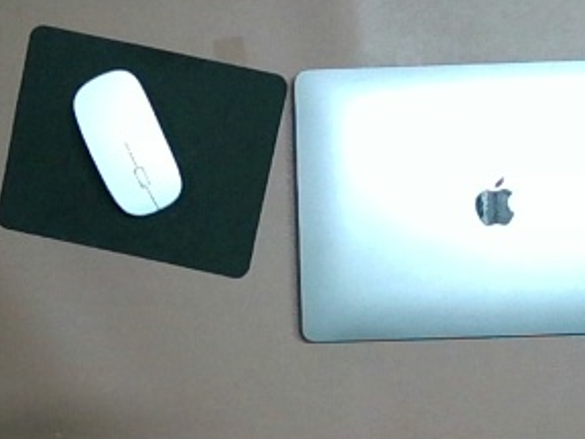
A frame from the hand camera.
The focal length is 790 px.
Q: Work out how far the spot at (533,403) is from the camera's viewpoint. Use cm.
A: It's 63.1 centimetres away.
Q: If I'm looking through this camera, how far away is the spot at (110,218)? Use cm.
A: About 63.4 centimetres from the camera.
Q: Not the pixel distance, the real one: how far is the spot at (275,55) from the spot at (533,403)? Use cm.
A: 34.6 centimetres or so.
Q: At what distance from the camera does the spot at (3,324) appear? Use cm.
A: 63.2 centimetres from the camera.
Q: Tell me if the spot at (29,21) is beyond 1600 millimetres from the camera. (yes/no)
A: no
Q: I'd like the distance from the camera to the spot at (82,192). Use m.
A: I'd estimate 0.634 metres.
